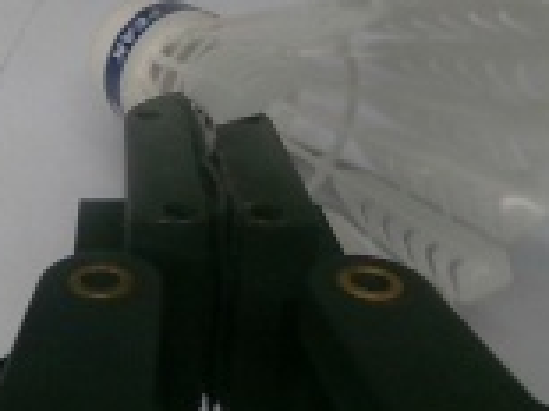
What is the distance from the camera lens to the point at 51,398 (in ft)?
0.189

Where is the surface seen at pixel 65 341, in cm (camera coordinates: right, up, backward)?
(-1.8, -1.2, -6.4)

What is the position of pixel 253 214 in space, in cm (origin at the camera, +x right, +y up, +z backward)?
(-0.3, -0.1, -8.4)

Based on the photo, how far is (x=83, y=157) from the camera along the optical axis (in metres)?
0.156

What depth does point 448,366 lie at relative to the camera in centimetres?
6.7

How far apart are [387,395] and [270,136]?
4.8cm

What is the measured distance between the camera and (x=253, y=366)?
0.084m

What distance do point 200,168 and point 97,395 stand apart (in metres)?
0.039

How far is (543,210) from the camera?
0.441 ft

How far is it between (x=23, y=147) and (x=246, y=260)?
0.094m

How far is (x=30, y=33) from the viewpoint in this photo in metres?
0.165

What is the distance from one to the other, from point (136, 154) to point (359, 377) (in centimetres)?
4.2

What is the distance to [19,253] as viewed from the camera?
0.498 ft

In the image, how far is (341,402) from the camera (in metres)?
0.067

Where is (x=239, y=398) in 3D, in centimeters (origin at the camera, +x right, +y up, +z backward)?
(-0.4, -2.0, -8.5)

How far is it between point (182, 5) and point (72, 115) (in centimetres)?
3.4

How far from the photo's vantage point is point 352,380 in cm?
6.6
